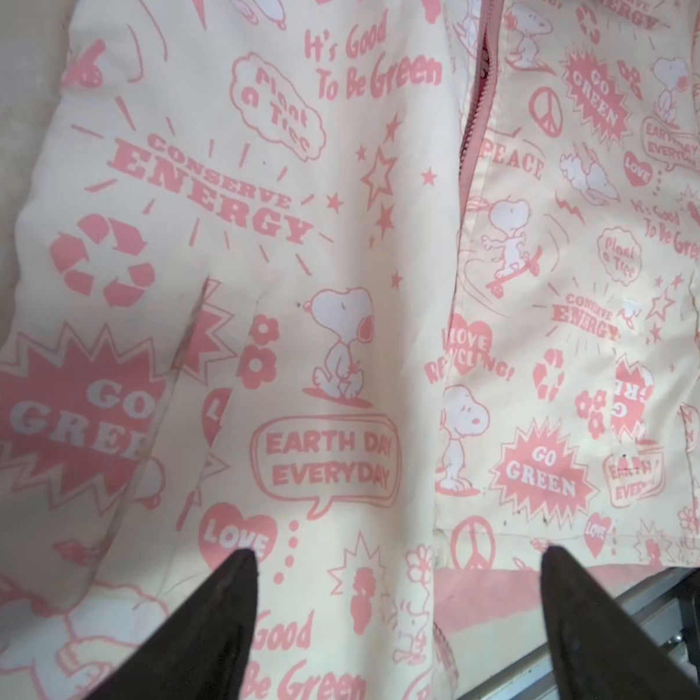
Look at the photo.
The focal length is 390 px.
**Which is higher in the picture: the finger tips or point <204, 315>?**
Point <204, 315>

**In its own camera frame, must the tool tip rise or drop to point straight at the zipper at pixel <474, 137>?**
Up

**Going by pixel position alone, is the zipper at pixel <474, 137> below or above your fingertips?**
Above

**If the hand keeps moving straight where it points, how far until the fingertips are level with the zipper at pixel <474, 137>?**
195 millimetres

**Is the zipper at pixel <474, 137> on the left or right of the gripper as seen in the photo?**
Right

